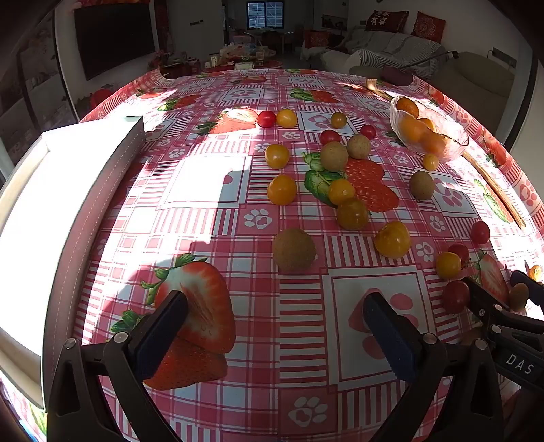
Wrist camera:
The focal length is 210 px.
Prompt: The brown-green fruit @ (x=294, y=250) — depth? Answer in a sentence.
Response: Along the camera's viewing axis, the brown-green fruit @ (x=294, y=250) is 0.114 m out.

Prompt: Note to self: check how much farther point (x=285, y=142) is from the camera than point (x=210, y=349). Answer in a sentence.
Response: From the viewpoint, point (x=285, y=142) is farther than point (x=210, y=349) by approximately 0.120 m.

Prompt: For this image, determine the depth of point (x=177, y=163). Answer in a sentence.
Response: In camera coordinates, point (x=177, y=163) has a depth of 0.194 m.

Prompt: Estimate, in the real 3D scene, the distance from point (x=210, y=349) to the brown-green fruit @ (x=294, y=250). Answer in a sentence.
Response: The distance of point (x=210, y=349) from the brown-green fruit @ (x=294, y=250) is about 0.071 m.

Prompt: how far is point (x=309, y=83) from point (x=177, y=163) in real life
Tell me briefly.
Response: Straight-line distance, point (x=177, y=163) to point (x=309, y=83): 0.355 m.

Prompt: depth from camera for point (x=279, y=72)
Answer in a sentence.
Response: Point (x=279, y=72) is at a depth of 0.458 m.

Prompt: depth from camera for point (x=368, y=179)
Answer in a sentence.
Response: Point (x=368, y=179) sits 0.178 m from the camera.

